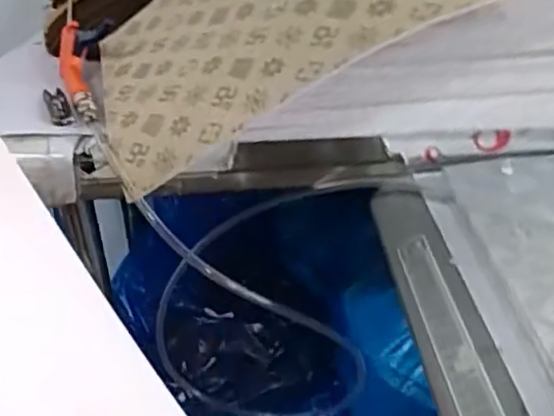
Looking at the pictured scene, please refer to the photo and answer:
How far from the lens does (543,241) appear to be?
495 mm

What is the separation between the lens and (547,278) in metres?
0.467

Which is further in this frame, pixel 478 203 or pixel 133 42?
pixel 133 42

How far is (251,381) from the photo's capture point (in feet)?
3.121

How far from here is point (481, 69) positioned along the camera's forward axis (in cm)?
57.9

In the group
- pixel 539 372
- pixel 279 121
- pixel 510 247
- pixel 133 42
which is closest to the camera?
pixel 539 372

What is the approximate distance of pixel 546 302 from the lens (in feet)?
1.479

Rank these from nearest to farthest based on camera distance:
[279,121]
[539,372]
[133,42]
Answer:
[539,372], [279,121], [133,42]

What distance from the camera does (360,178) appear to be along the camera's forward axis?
24.37 inches

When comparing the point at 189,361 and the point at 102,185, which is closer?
the point at 102,185

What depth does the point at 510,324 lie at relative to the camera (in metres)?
0.450

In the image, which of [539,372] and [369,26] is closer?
[539,372]

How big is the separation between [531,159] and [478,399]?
24.5 cm

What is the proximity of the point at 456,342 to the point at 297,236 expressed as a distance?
23.75 inches

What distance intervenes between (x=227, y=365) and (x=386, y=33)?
60.7 cm

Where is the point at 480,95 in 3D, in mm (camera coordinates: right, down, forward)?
(167, -95, 587)

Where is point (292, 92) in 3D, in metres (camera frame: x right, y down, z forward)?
(0.009, -0.090, 0.517)

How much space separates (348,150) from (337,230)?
44.2cm

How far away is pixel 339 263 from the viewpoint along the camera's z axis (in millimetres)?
1060

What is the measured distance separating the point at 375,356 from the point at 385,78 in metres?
0.447

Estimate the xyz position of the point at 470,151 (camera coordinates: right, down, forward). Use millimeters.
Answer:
(162, -49, 601)

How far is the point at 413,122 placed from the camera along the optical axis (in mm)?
592

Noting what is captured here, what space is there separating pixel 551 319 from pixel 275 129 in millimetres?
260
